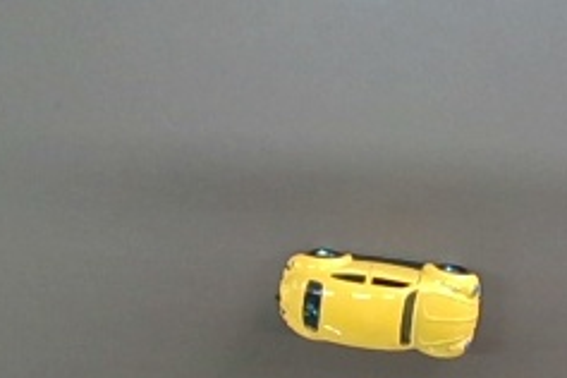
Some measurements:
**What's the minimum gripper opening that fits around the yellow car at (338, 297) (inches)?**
2 inches

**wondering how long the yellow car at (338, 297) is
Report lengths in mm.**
105 millimeters

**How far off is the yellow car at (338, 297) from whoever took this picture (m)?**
0.47 meters

